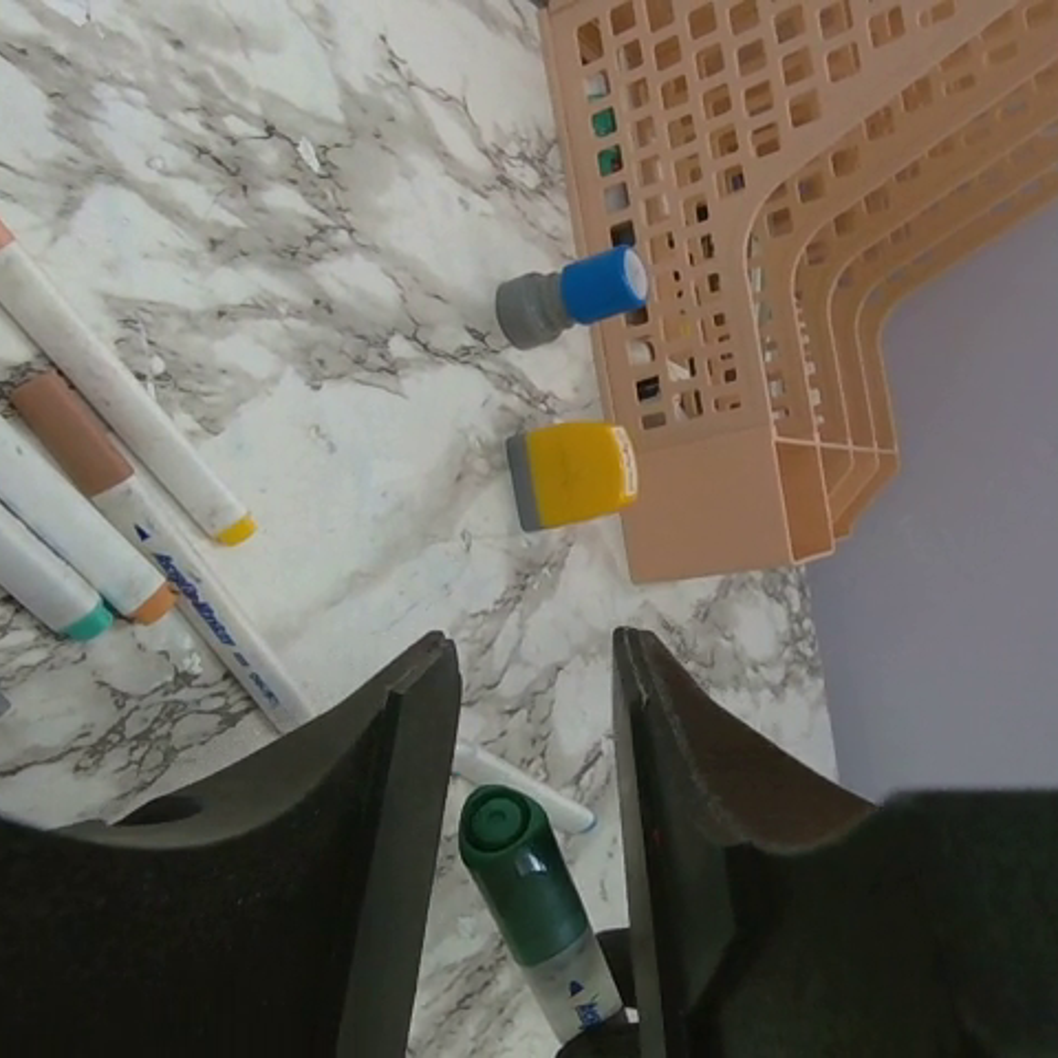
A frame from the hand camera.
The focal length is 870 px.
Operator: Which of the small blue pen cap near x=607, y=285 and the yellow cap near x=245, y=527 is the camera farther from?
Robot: small blue pen cap
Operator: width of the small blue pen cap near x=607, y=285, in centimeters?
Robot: 2.6
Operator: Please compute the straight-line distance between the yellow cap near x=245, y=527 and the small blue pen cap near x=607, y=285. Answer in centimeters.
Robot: 19.2
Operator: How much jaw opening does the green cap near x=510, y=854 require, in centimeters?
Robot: 1.2
